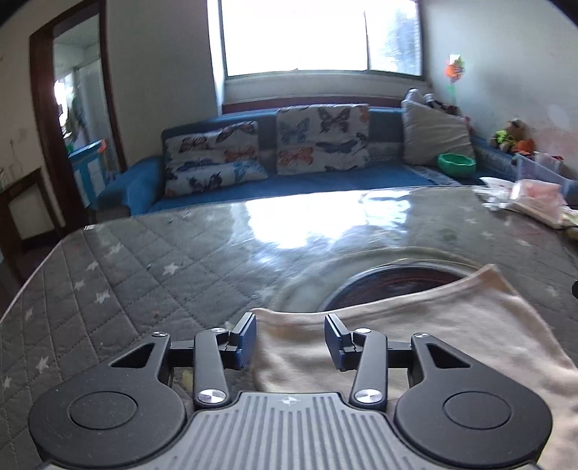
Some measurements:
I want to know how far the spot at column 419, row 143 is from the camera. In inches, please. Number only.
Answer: 63
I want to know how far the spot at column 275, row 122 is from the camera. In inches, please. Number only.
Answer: 61
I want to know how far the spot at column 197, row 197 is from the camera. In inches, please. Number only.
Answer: 53
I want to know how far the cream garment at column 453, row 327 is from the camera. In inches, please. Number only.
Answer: 8
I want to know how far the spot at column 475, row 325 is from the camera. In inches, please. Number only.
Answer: 8
